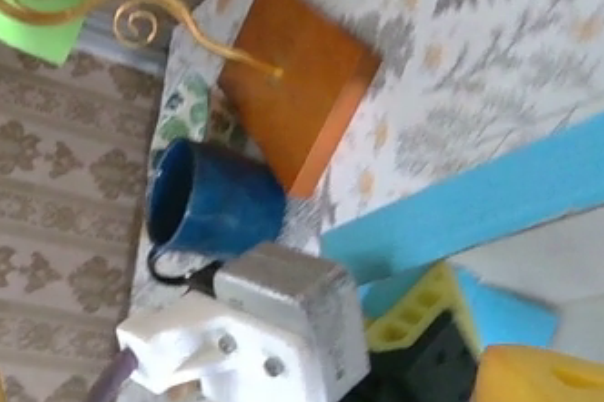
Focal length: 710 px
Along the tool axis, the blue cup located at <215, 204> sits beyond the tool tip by 37 cm.
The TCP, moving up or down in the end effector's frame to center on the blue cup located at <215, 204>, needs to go 21 cm down.
